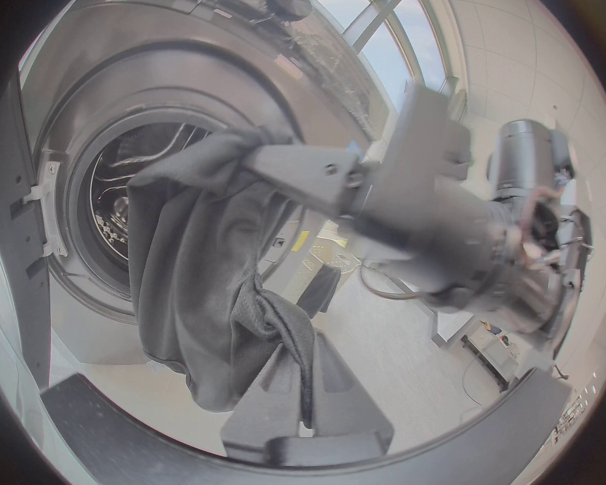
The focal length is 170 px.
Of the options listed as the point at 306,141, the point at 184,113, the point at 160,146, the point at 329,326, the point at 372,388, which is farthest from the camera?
the point at 329,326

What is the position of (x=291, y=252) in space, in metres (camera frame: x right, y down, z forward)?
(-0.026, 0.021, 0.370)

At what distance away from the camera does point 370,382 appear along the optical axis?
624 mm

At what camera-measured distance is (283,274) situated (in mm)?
404

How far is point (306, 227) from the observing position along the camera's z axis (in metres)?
0.350

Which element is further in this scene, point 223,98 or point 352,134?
point 352,134

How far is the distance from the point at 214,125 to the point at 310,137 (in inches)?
5.47

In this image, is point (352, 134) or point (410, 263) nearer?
point (410, 263)

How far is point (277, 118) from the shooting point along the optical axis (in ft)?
0.616

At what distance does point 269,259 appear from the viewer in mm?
351

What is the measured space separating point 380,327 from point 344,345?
48.3 centimetres

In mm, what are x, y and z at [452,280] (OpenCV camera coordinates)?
(60, 15, 53)

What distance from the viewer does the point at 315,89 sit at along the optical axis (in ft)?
0.586

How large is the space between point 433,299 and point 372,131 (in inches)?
13.05

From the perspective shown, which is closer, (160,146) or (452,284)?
(452,284)

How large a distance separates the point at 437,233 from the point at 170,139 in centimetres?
52.1

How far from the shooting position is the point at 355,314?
108.5 centimetres

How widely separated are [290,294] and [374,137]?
2.255 ft

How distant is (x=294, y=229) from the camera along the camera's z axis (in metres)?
0.339

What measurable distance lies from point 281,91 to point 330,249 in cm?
93.8

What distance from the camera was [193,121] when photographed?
0.136 metres

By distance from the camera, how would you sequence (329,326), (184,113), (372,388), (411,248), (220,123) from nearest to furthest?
(411,248), (184,113), (220,123), (372,388), (329,326)

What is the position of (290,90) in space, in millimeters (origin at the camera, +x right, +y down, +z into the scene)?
(-16, -195, 166)
